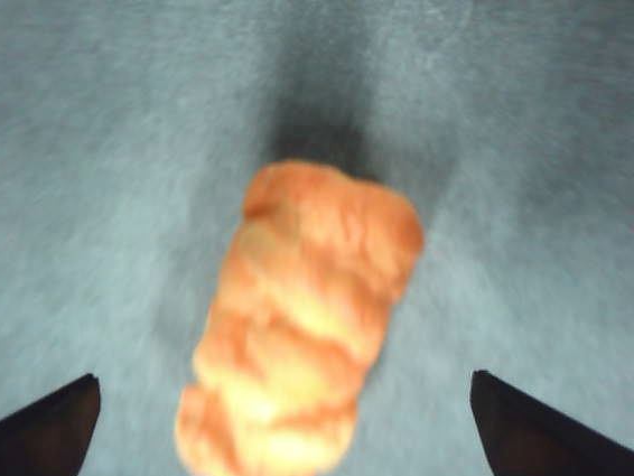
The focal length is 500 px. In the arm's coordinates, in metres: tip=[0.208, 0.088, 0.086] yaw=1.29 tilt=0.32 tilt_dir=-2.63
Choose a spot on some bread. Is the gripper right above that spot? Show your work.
Bread: pixel (298, 370)
Where the gripper would land: (303, 361)
Offset right in the image ≈ -0.001 m
Offset up in the image ≈ -0.002 m
Image right, in the arm's axes = (cos(yaw), sin(yaw)) = (cos(1.29), sin(1.29)) = (0.277, 0.961)
Image up, in the arm's axes = (-sin(yaw), cos(yaw)) = (-0.961, 0.277)
Move = offset right × image right + offset up × image up = -0.001 × (0.277, 0.961) + (-0.002) × (-0.961, 0.277) = (0.002, -0.002) m
New position = tip + move = (0.208, 0.088) + (0.002, -0.002) = (0.210, 0.086) m
Distance to move = √(0.002² + (-0.002)²) = 0.003 m
Lined up (within 0.02 m)? 0.003 < 0.02, so yes
